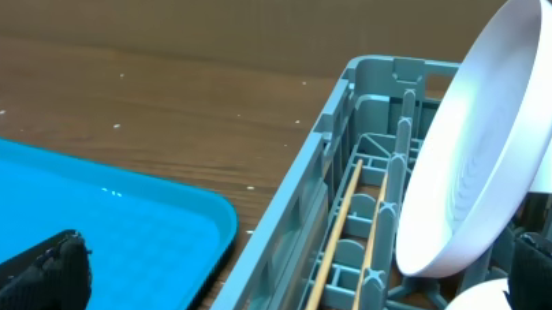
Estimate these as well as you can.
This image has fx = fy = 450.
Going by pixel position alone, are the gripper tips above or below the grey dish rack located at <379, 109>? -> Below
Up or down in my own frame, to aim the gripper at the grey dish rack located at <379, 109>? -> Down
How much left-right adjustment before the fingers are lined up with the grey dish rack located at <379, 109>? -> Right 0.080 metres
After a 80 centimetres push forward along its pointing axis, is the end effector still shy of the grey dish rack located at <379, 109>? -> No
